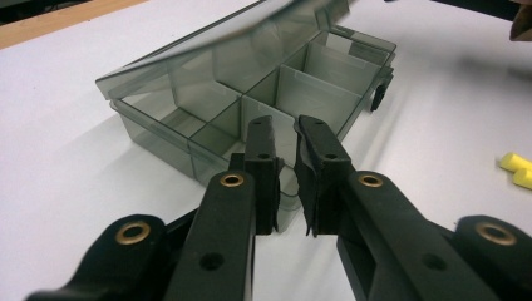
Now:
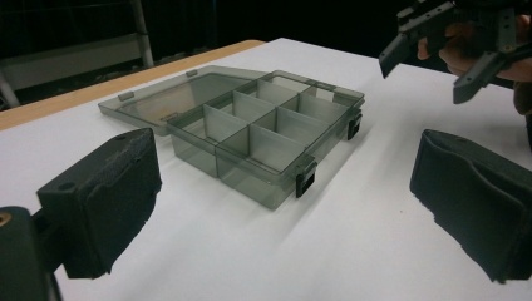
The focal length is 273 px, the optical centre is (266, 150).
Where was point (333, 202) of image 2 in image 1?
hidden
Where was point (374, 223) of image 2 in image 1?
hidden
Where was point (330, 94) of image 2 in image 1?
[346, 43]
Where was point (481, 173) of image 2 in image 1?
on the gripper
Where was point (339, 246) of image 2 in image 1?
hidden
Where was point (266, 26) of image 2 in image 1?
out of view
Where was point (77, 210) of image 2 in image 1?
on the gripper
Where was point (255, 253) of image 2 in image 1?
out of view
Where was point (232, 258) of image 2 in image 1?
out of view
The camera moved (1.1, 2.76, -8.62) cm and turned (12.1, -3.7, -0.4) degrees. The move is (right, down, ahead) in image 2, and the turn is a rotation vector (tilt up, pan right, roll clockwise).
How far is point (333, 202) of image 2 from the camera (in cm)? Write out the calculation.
In image 1: hidden, so can't triangulate
Depth ≈ 24.1 cm
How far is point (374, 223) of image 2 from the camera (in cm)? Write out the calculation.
In image 1: hidden, so can't triangulate
Depth ≈ 22.3 cm
